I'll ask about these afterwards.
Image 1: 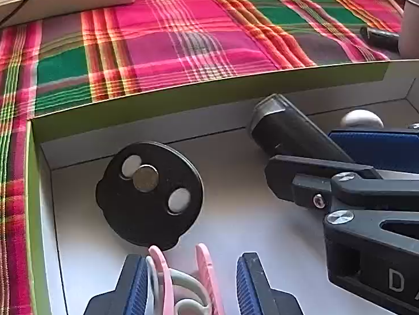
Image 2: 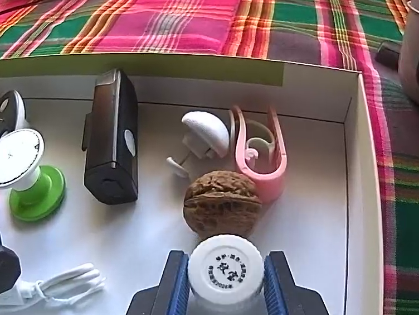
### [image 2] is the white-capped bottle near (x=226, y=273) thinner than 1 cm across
no

